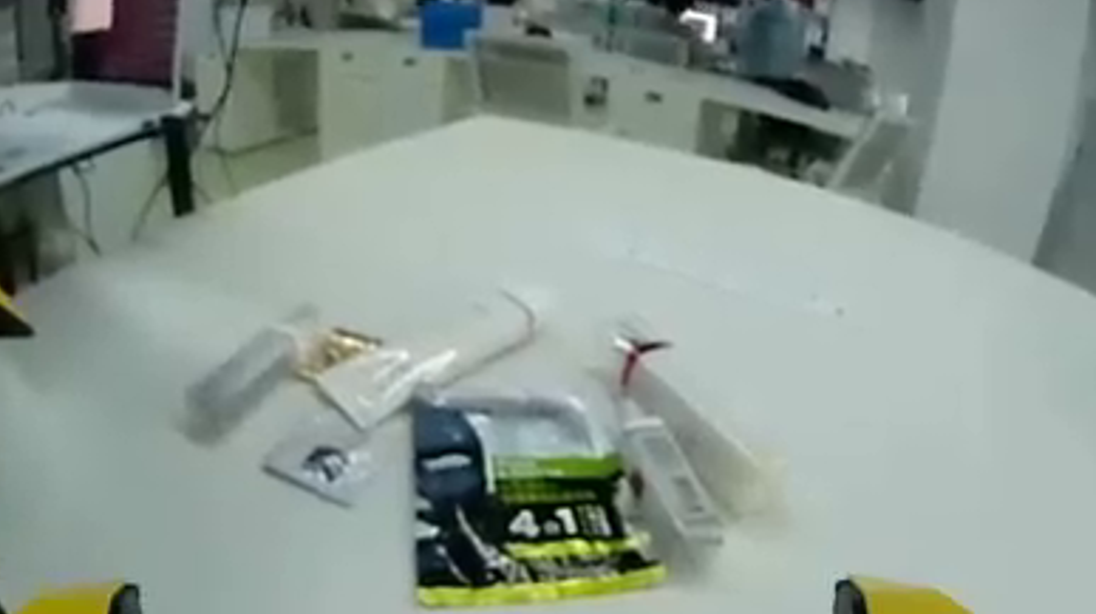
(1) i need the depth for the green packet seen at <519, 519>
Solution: 11.7 inches.
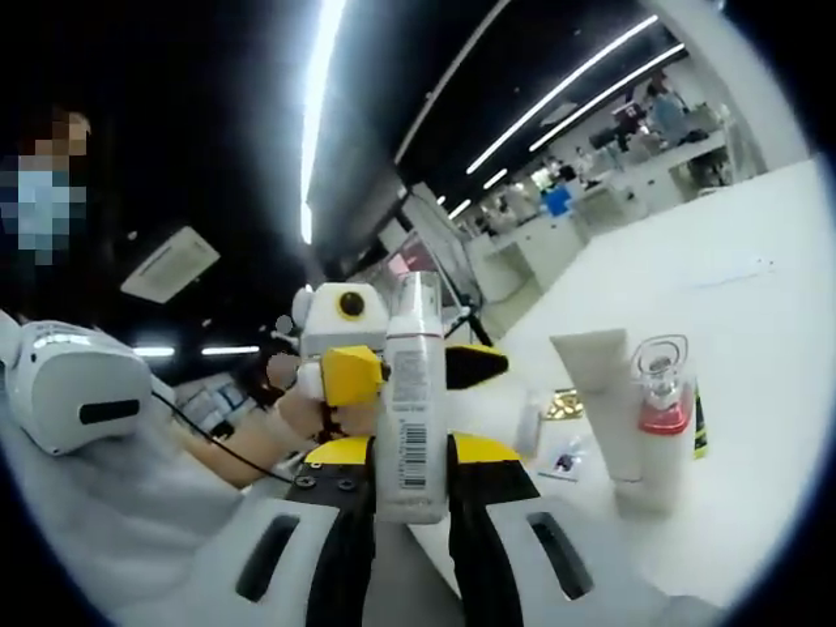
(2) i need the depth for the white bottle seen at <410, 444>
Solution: 3.8 inches.
